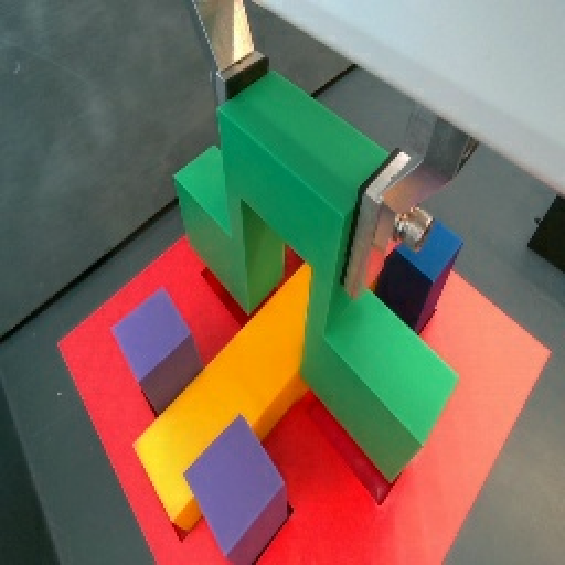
[request] How far from the camera would you say the point at column 246, row 528 is? Measure in meters. Just the number.
[reply] 0.129
[request] Range to the point at column 215, row 268? Measure in meters. Just the number.
[reply] 0.223
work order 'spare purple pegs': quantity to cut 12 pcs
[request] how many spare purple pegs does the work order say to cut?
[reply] it says to cut 12 pcs.
[request] Identify the one closer to the camera: the long yellow bar at column 230, row 376 or the point at column 358, row 177.
[reply] point at column 358, row 177
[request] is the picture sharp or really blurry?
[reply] fairly sharp, slightly soft
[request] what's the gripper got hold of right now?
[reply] a green arch-shaped block
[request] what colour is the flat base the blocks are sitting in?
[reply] the base is red.
